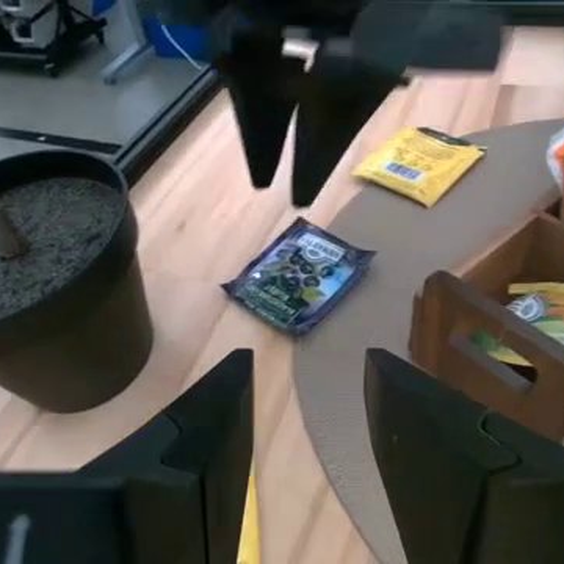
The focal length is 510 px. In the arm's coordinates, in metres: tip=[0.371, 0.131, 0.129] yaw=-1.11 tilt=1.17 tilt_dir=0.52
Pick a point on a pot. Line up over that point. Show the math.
Pot: pixel (11, 290)
Spot straight below the gripper: below the picture
Gap right in the picture ≈ -0.130 m
Gap up in the picture ≈ 0.092 m
Picture right, in the arm's axes = (cos(yaw), sin(yaw)) = (cos(-1.11), sin(-1.11)) = (0.445, -0.896)
Picture up, in the arm's axes = (-sin(yaw), cos(yaw)) = (0.896, 0.445)
Move = gap right × picture right + gap up × picture up = -0.130 × (0.445, -0.896) + 0.092 × (0.896, 0.445) = (0.025, 0.157) m
Target = tip + move = (0.371, 0.131) + (0.025, 0.157) = (0.396, 0.288) m
Length of the move = √(0.025² + 0.157²) = 0.159 m
Lined up already (within 0.02 m)? 0.159 ≥ 0.02, so no
